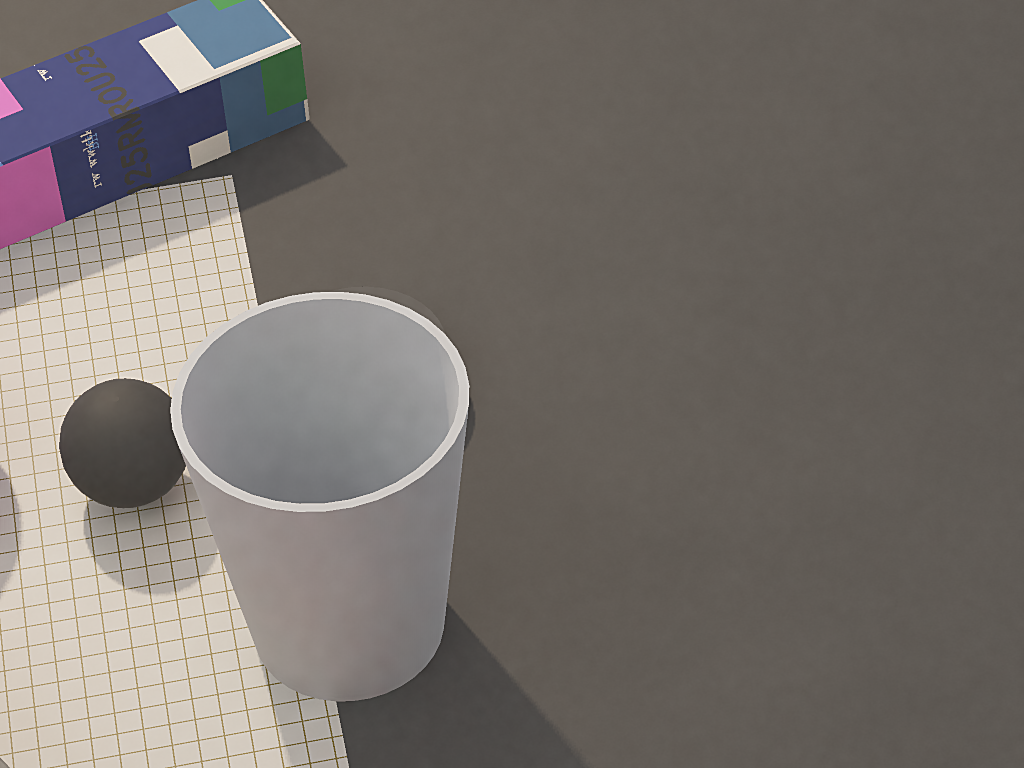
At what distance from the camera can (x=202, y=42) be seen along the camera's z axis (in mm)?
1029

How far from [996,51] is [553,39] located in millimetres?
170

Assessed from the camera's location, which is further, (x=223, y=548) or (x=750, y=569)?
(x=750, y=569)

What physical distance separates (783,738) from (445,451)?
0.484 ft

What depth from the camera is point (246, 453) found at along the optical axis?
861 millimetres

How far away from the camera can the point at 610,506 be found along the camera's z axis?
0.920 meters

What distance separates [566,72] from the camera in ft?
3.510

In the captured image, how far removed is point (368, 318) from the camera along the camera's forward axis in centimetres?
84.2

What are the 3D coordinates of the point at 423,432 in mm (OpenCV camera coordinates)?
(-27, 15, 857)

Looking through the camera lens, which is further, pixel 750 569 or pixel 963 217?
pixel 963 217

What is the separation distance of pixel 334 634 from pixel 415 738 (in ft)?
0.154

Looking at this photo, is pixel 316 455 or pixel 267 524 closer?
pixel 267 524

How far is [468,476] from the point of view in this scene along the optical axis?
93.1 cm

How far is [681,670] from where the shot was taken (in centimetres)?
87.3

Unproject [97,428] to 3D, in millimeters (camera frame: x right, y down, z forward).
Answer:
(-133, 14, 898)

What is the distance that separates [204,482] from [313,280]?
0.698 ft

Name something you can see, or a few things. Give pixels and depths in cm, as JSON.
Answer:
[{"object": "ball", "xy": [121, 444], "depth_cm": 89.6}]

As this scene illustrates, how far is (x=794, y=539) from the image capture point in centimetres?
90.8
